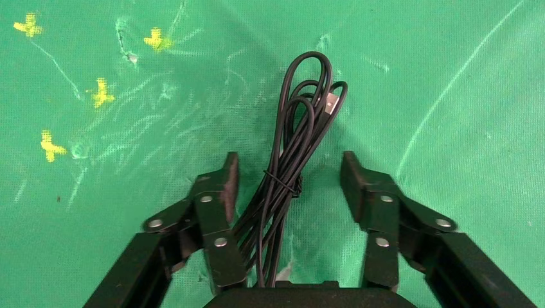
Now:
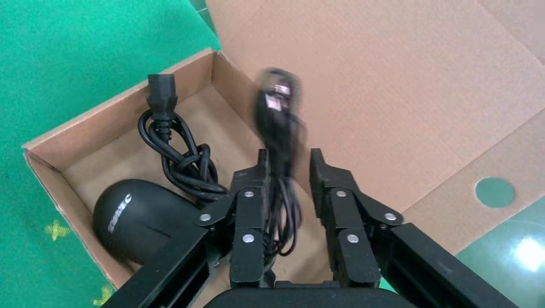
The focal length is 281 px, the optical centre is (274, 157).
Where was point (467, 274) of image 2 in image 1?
on the gripper
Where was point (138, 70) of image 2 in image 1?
out of view
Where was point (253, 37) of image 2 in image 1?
out of view
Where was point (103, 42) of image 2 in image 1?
out of view
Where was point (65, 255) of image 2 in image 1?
out of view
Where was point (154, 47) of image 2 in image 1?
out of view
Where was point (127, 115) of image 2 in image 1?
out of view
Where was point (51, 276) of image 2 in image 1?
out of view
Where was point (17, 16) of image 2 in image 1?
out of view
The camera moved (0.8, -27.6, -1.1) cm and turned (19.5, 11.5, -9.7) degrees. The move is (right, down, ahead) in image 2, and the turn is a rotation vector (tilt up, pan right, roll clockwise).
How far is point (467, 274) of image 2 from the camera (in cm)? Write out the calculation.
Match in image 1: it moves with the camera, so can't triangulate
Depth by eye ≈ 7.5 cm
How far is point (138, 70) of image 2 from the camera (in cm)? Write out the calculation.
Match in image 1: out of view, so can't triangulate
Depth by eye ≈ 29.4 cm
